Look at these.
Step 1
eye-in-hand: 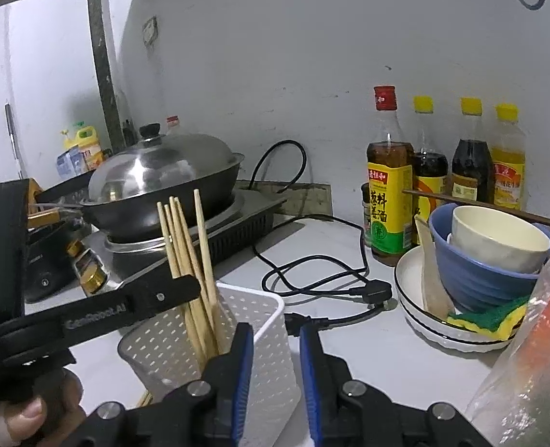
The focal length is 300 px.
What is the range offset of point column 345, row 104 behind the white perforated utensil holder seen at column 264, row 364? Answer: ~325 mm
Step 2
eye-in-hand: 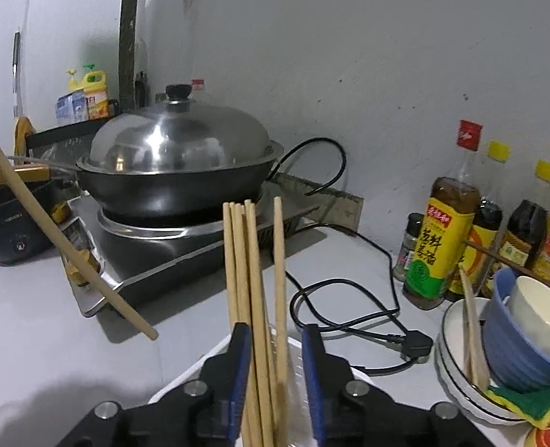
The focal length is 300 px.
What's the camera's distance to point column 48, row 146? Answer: ~725 mm
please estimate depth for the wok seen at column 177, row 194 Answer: ~335 mm
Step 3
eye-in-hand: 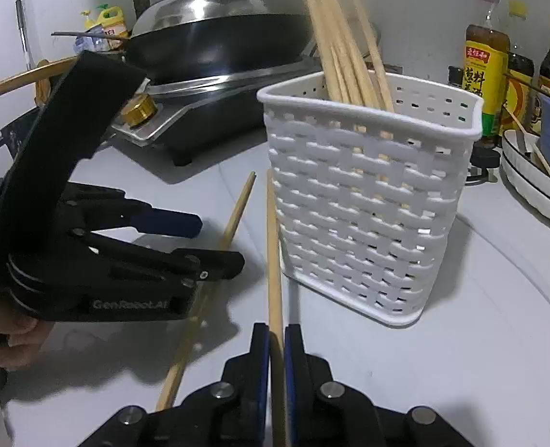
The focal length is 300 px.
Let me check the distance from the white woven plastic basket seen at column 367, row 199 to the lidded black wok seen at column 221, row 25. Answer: ~304 mm
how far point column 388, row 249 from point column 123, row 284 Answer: ~113 mm
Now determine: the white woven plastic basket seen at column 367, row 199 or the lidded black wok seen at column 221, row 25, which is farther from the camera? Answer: The lidded black wok
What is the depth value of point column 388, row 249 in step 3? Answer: ~125 mm
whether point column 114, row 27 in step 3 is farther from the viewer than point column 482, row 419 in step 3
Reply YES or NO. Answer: YES
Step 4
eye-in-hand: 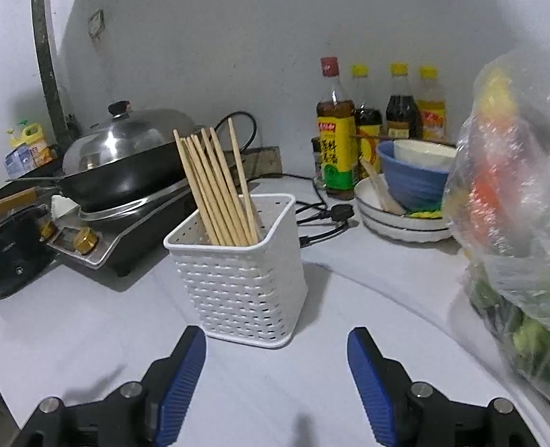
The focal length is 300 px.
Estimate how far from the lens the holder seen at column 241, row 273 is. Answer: ~225 mm
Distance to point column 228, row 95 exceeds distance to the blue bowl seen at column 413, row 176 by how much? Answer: ~343 mm
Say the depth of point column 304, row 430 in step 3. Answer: ~63 mm
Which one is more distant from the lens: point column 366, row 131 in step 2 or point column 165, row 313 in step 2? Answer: Point column 366, row 131 in step 2
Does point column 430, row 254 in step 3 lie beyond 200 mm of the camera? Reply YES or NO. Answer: NO
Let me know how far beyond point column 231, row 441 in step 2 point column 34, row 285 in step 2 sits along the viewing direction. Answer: ~305 mm
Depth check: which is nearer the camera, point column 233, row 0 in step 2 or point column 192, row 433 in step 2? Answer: Point column 192, row 433 in step 2
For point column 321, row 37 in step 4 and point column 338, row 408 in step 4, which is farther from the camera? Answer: Point column 321, row 37 in step 4
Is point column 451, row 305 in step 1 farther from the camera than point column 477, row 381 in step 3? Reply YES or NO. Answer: YES
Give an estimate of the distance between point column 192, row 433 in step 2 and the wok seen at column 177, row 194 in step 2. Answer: ~305 mm
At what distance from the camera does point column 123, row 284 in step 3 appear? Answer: ~104 mm
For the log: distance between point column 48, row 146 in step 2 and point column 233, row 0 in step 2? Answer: ~703 mm
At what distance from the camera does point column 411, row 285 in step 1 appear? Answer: ~322 mm
